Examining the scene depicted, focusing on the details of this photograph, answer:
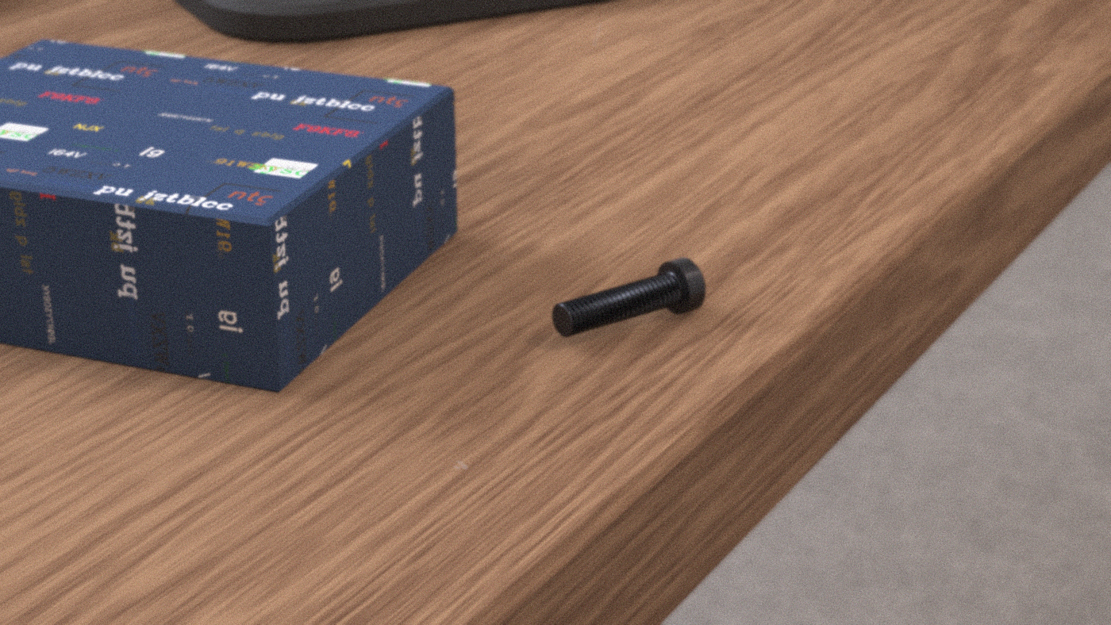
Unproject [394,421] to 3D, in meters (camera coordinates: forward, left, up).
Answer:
(0.291, 0.024, -0.017)

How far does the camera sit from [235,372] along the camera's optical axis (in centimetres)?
30.0

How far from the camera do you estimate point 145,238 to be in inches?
11.66

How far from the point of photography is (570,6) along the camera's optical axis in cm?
50.5

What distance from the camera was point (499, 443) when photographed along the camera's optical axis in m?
0.285

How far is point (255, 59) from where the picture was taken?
463 millimetres

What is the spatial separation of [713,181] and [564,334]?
8.4 cm

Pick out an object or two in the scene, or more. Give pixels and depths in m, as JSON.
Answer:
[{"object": "bolt", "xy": [634, 299], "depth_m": 0.319}]

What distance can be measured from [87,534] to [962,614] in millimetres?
1195

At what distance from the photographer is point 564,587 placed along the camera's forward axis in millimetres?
259

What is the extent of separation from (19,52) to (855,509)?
1223 millimetres

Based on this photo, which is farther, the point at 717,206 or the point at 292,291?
the point at 717,206

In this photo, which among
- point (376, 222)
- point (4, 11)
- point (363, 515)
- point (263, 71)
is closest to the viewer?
point (363, 515)

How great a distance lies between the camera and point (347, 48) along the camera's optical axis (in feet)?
1.545

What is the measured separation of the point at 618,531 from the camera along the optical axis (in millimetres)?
270

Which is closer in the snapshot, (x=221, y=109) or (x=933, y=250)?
(x=221, y=109)

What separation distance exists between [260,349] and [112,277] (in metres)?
0.027

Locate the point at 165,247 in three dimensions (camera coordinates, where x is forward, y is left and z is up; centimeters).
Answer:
(29.5, 6.0, 1.0)
